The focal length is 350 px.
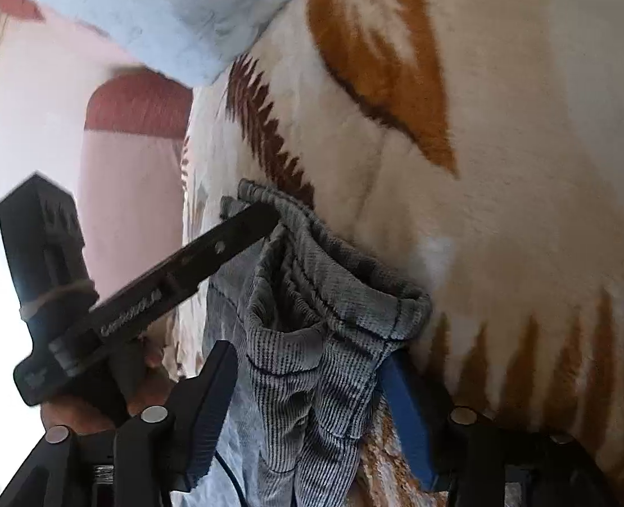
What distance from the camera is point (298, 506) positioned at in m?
0.130

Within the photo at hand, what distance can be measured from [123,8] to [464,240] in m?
0.358

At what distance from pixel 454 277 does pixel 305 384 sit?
66 millimetres

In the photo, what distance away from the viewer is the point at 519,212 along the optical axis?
70 millimetres

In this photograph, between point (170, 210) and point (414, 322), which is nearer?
point (414, 322)

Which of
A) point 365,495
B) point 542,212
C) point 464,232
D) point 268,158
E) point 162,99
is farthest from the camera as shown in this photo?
point 162,99

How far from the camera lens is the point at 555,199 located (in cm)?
6.2

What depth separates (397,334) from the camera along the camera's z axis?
3.86 inches

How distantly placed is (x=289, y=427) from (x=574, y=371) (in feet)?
0.338

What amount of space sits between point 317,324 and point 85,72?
0.820 metres

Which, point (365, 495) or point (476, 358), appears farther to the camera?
point (365, 495)

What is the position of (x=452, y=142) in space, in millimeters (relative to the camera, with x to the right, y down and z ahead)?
(40, -31, 88)

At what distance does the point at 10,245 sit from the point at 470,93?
20.0 cm

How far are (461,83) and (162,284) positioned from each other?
0.137 metres

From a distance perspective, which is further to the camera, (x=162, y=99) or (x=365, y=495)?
(x=162, y=99)

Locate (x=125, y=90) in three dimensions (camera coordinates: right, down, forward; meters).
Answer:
(-0.302, -0.268, 0.457)

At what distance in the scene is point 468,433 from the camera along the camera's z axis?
0.216 feet

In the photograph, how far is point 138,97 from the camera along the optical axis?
0.453 metres

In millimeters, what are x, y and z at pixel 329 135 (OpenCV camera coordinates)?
(8, -52, 147)

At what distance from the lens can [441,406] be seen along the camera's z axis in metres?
0.079

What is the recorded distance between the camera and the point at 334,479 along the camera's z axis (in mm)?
115

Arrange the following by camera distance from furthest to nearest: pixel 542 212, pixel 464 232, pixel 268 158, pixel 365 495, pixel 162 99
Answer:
1. pixel 162 99
2. pixel 268 158
3. pixel 365 495
4. pixel 464 232
5. pixel 542 212

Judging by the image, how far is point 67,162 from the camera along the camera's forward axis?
64.0 centimetres
